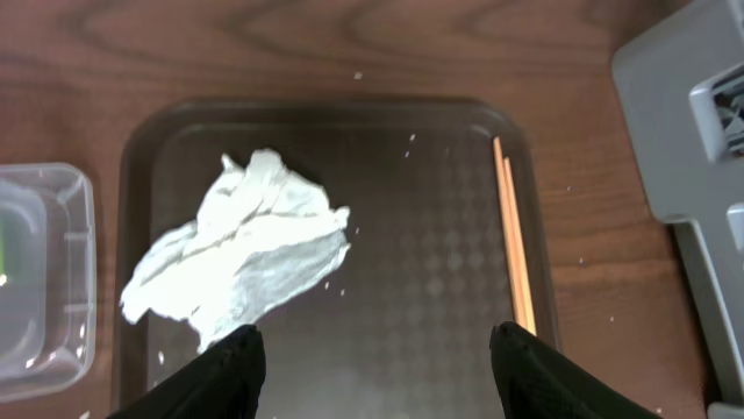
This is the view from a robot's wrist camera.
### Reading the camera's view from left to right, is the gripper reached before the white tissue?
No.

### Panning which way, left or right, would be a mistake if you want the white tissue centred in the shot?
Right.

